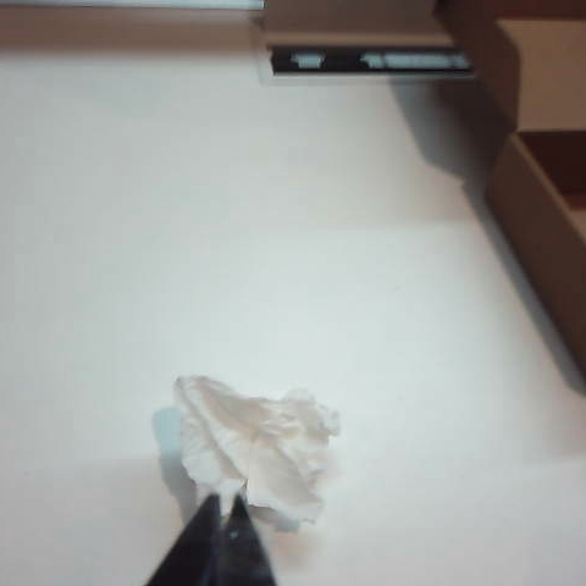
**Question:** Compute the distance along the gripper's forward axis from the finger tips to the box located at 551,244. (Unit: cm) Return JSON.
**Answer:** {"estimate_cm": 27.1}

**Question:** Say whether the box located at 551,244 is left of the gripper. Return JSON.
**Answer:** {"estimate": false}

